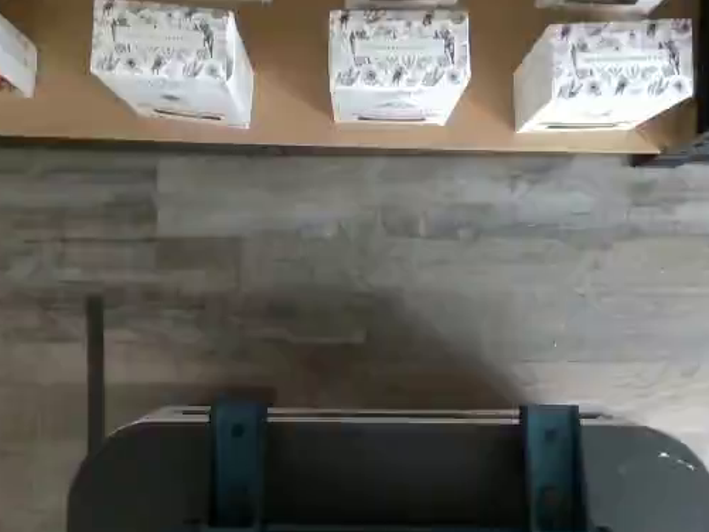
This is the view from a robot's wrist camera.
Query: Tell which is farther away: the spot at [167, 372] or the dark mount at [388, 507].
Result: The spot at [167, 372] sits farther back.
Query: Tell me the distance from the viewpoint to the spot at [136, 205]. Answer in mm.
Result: Maybe 1004 millimeters.
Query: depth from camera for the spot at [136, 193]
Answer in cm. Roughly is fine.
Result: 101 centimeters or so.
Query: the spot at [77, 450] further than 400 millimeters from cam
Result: yes
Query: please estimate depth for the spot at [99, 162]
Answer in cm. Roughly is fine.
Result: Approximately 101 centimeters.
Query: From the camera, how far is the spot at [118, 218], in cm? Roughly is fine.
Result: Its depth is about 100 centimeters.
